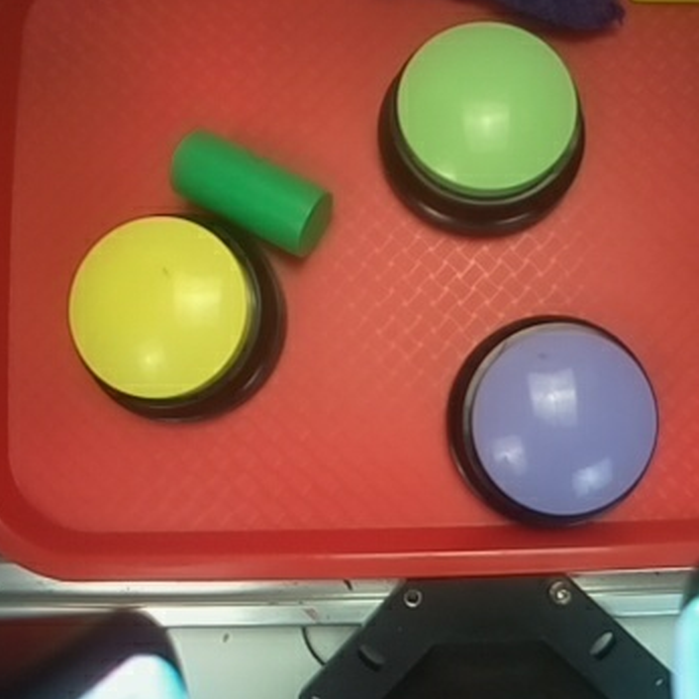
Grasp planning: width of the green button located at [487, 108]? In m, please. 0.070 metres
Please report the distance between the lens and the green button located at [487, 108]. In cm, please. 25.5 centimetres
